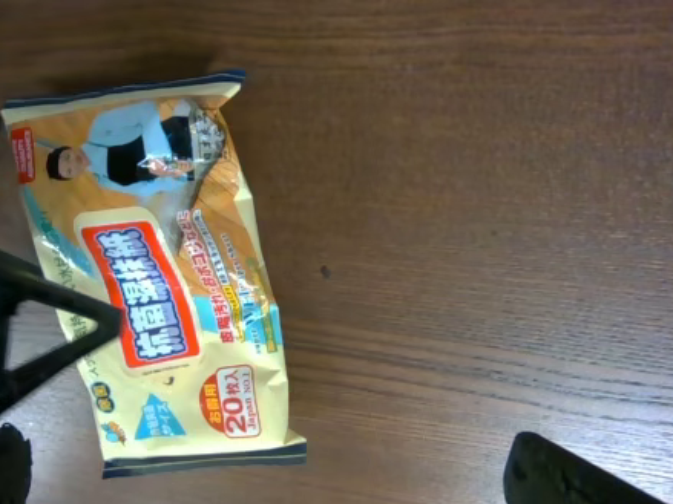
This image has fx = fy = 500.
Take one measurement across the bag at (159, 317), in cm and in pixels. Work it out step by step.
Real span ≈ 21.8 cm
Endpoints: (121, 87), (185, 468)
Apparent span = sqrt((185 - 121)^2 + (468 - 87)^2) = 386 px
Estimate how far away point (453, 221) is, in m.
0.25
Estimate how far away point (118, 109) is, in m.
0.24
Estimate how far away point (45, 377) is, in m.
0.22
